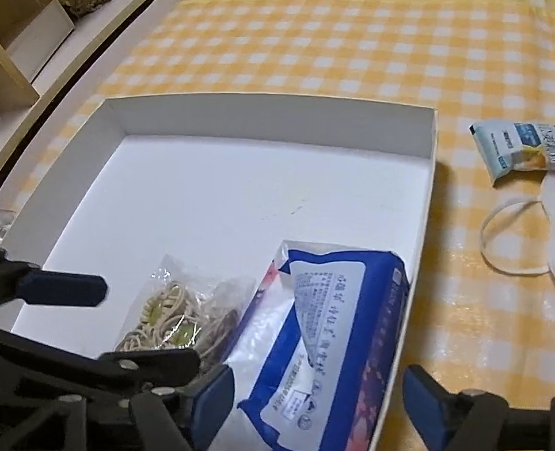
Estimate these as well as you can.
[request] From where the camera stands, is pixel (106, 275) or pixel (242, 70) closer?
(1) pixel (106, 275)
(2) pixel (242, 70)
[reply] (1) pixel (106, 275)
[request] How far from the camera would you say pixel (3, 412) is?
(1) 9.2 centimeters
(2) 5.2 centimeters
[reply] (1) 9.2 centimeters
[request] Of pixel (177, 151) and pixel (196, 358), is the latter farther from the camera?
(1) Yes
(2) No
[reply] (2) No
